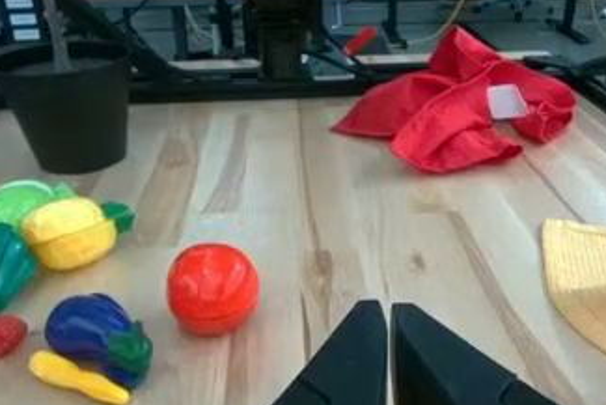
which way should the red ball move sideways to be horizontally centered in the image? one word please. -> right
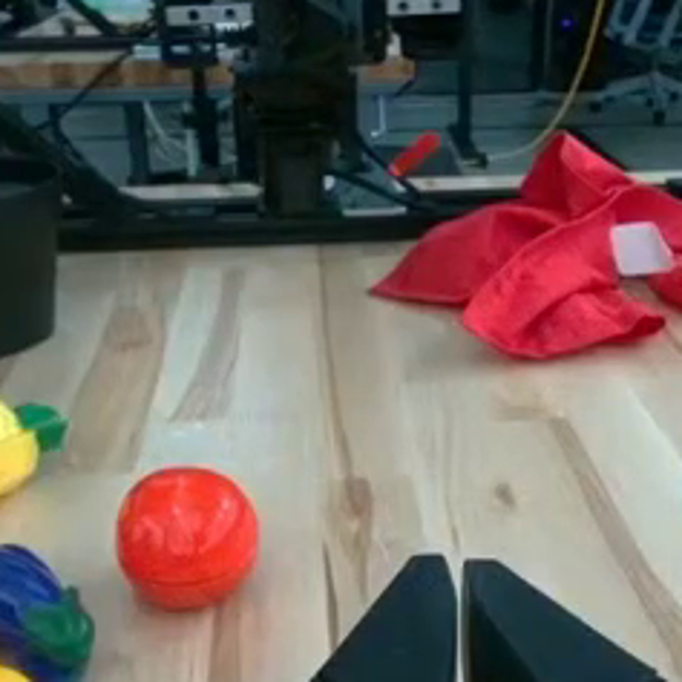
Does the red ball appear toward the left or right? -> left
